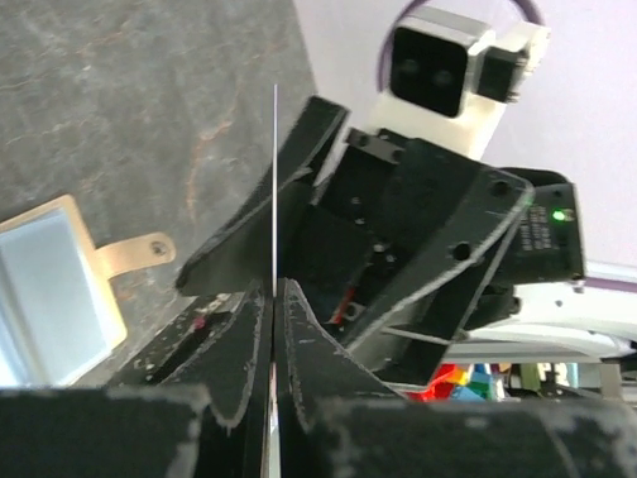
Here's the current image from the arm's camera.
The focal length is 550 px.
Question: what depth is the spot at pixel (331, 20) at
[centimetres]
Answer: That's 70.6 cm.

Question: How far away from the viewer does the spot at pixel (12, 377) sit? [centimetres]
Answer: I'd say 28.3 cm.

Question: Distance from camera to the spot at pixel (573, 302): does it exceed 17 cm?
Answer: yes

Question: At what distance from the camera does the spot at pixel (550, 292) appear? [centimetres]
Answer: The depth is 40.7 cm.

Question: More than 15 cm between the camera and the spot at pixel (329, 195)?
Answer: yes

Question: Does the camera see the spot at pixel (616, 310) from a shorter distance than the spot at pixel (25, 202)?
Answer: no

